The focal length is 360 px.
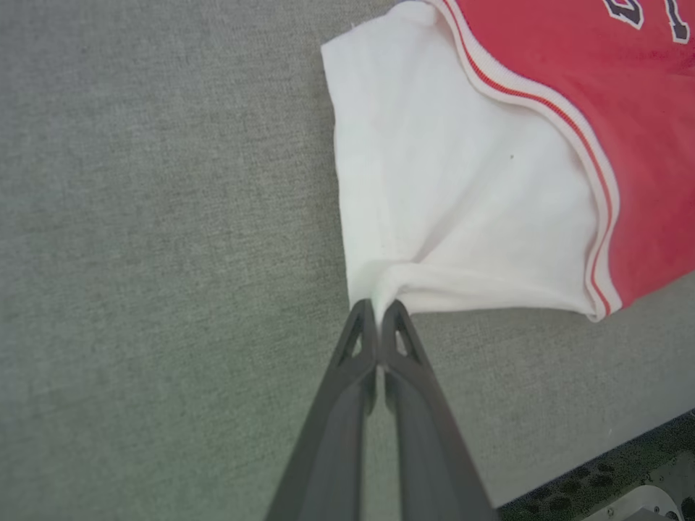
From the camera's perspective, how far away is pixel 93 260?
0.416ft

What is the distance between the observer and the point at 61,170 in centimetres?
12.9

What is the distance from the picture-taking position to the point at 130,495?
124 millimetres

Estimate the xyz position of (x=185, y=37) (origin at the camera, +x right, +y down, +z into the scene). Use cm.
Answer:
(-6.2, -8.6, 13.8)

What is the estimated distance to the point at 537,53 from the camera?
0.133 metres

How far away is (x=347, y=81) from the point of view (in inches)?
4.98

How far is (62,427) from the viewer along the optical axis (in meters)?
0.123

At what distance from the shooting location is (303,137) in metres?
0.136

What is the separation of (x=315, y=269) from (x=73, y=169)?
0.296 feet

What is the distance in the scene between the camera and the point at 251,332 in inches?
5.09

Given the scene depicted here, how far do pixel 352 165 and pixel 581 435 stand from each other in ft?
0.484

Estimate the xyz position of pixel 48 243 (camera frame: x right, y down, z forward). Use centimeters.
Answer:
(-10.0, -0.6, 12.6)

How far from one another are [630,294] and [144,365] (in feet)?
0.598

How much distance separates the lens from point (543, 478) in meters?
0.139

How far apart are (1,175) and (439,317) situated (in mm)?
164

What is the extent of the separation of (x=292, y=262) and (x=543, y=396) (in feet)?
0.378

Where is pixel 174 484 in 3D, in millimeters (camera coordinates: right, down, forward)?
(-58, 76, 125)

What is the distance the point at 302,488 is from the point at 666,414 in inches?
7.27
